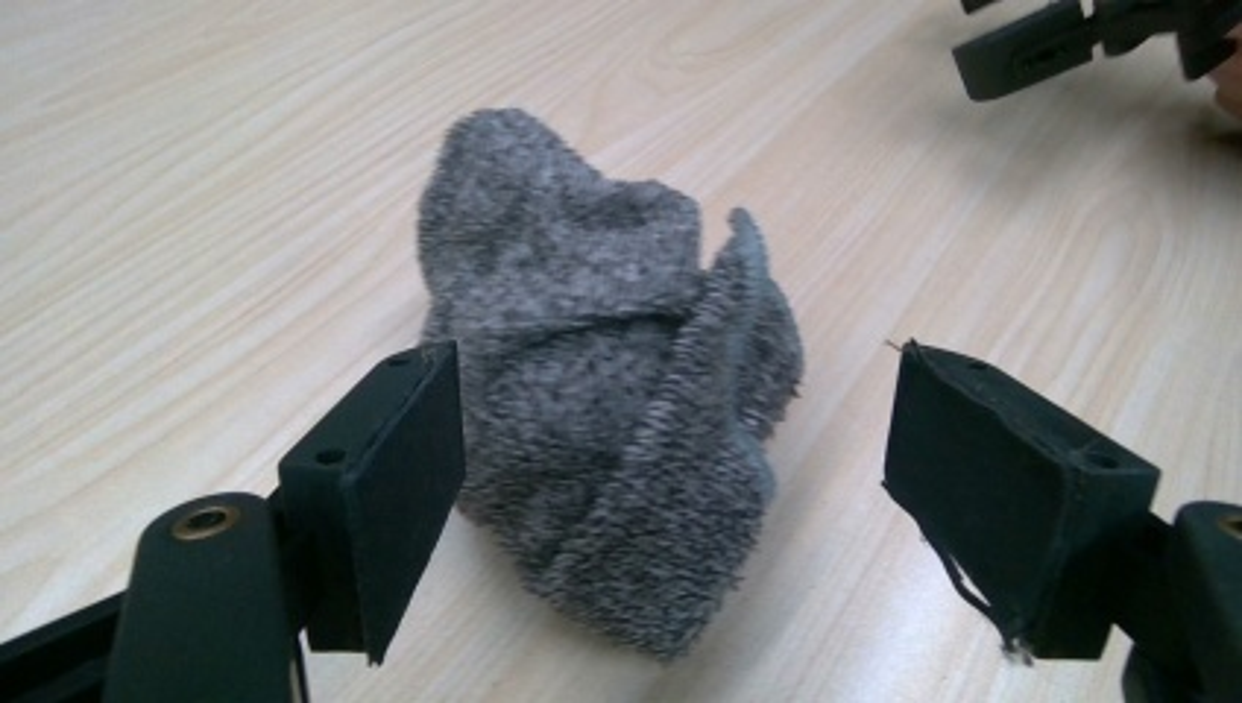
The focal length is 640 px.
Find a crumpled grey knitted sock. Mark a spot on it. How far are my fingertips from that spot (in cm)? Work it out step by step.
Where the fingertips would meet: at (678, 388), depth ≈ 11.2 cm
Crumpled grey knitted sock: at (616, 385), depth ≈ 12.6 cm
Forward = object depth − fingertip depth = 12.6 − 11.2 = 1.4 cm
Right of the fingertips ≈ -1.1 cm
Down from the fingertips ≈ 0.0 cm
Total distance = √(forward² + right² + down²) = √(1.4² + (-1.1)² + 0.0²) = 1.8 cm
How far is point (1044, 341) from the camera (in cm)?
20.6
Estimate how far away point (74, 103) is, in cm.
26.1
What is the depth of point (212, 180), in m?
0.24
